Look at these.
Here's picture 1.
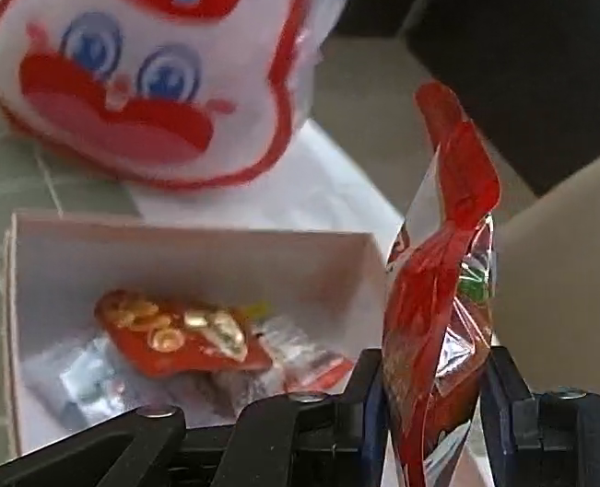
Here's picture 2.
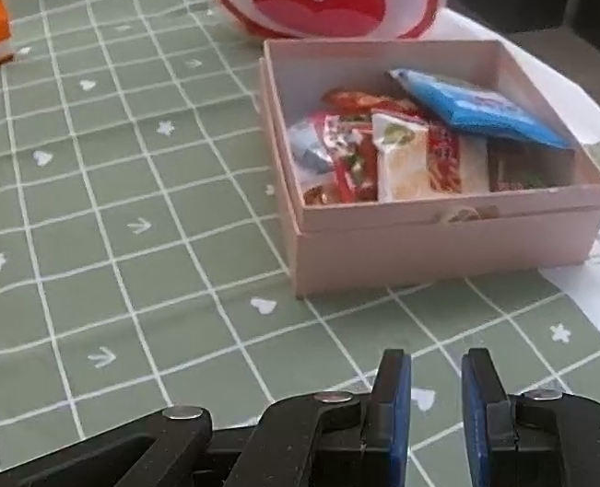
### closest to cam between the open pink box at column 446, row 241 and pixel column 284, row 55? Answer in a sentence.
That would be the open pink box at column 446, row 241.

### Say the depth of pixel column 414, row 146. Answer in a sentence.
I'd say 43.6 centimetres.

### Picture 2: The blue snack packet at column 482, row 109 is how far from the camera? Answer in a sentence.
It's about 44.9 centimetres away.

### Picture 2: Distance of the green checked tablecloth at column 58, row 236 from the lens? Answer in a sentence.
I'd estimate 44.4 centimetres.

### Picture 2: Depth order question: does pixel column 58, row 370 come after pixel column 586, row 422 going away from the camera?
Yes.

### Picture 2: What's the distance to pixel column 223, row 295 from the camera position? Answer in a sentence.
It's about 41.4 centimetres away.

